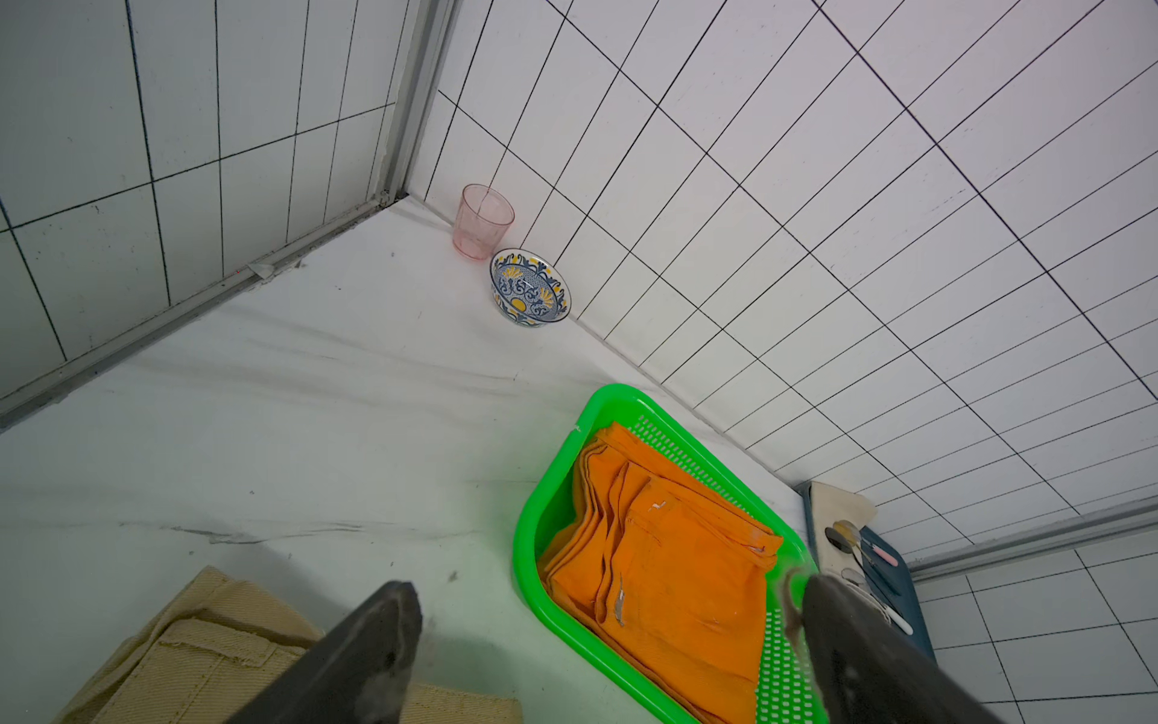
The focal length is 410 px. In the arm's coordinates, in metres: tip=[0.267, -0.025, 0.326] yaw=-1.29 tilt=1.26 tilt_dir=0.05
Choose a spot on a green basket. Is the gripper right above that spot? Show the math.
Green basket: at (705, 469)
Where the gripper would land: (331, 690)
Offset right in the picture ≈ 0.322 m
Offset up in the picture ≈ 0.207 m
Picture right, in the arm's axes = (cos(yaw), sin(yaw)) = (cos(-1.29), sin(-1.29)) = (0.277, -0.961)
Picture up, in the arm's axes = (-sin(yaw), cos(yaw)) = (0.961, 0.277)
Move = offset right × picture right + offset up × picture up = 0.322 × (0.277, -0.961) + 0.207 × (0.961, 0.277) = (0.288, -0.252) m
New position = tip + move = (0.267, -0.025) + (0.288, -0.252) = (0.555, -0.277) m
Length of the move = √(0.288² + (-0.252)²) = 0.383 m
Lined up (within 0.02 m)? 0.383 ≥ 0.02, so no
